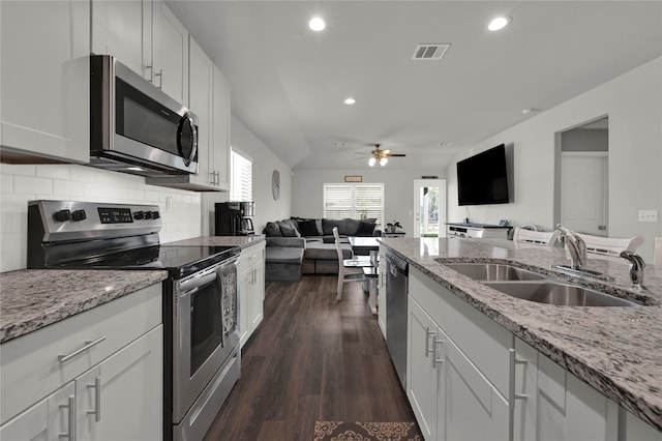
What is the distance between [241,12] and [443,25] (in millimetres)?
1574

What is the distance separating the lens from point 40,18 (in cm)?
105

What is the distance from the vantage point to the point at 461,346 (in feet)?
3.42

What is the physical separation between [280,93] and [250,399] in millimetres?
3292

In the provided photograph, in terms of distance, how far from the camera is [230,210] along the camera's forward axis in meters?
3.17

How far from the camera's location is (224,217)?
10.4 ft

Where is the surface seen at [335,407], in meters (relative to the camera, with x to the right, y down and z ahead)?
(0.03, 1.12, 1.80)

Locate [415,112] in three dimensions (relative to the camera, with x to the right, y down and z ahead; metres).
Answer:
(1.32, -1.69, 4.72)

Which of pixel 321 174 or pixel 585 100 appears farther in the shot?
pixel 321 174

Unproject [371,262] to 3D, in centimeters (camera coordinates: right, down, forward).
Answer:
(53, 55, 393)

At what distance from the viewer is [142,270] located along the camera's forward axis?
1.25 metres

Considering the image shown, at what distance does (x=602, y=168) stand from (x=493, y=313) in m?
5.68

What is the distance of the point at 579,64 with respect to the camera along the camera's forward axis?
320 cm

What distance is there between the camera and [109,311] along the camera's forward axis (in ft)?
3.17

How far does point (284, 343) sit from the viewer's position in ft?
8.73

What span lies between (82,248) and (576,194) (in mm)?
6087

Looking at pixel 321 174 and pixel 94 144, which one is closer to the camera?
pixel 94 144

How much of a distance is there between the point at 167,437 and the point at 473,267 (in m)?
1.73

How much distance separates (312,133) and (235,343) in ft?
15.2

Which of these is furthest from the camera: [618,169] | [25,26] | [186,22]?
[618,169]

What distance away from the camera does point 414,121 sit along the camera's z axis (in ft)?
17.2

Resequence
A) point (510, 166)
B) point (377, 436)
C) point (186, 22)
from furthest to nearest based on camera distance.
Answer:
point (510, 166), point (186, 22), point (377, 436)

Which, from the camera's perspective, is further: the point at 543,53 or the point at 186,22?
the point at 543,53
